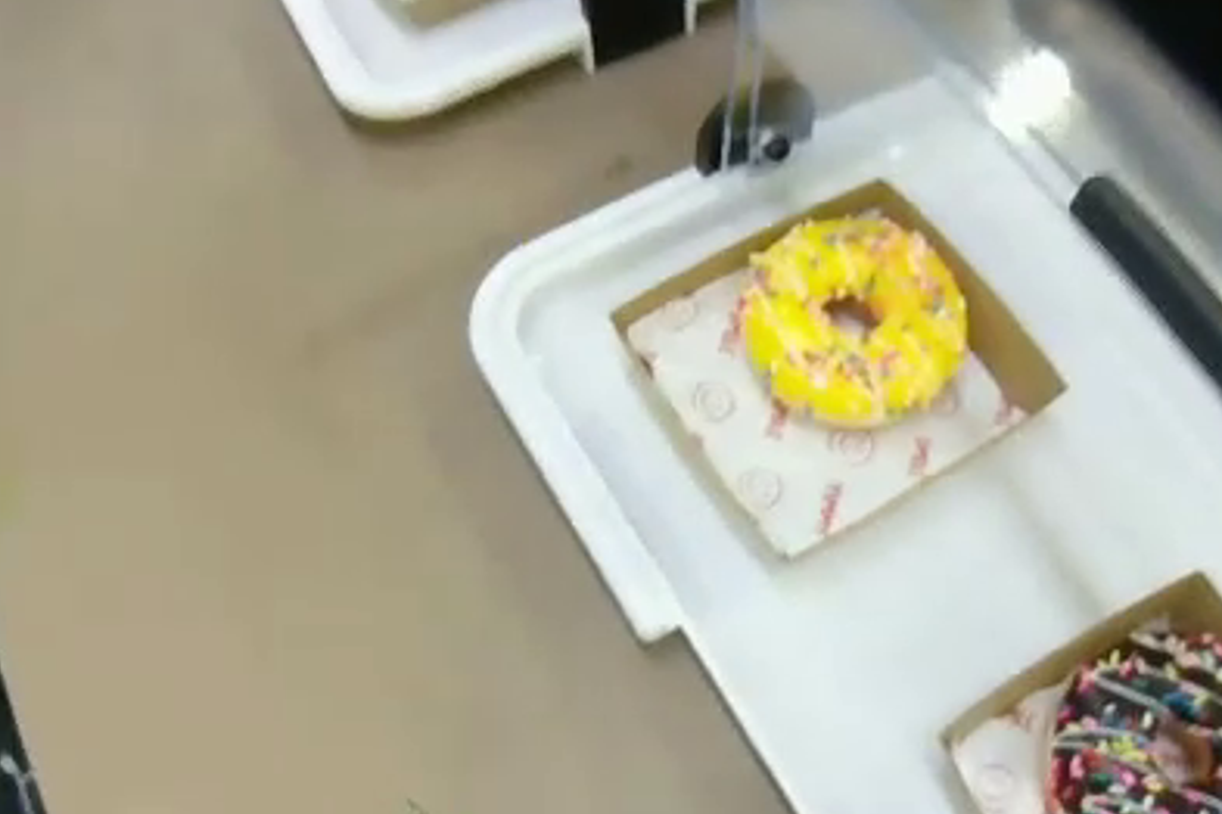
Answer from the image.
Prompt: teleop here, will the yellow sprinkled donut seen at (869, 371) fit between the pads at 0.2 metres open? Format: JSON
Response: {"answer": true}

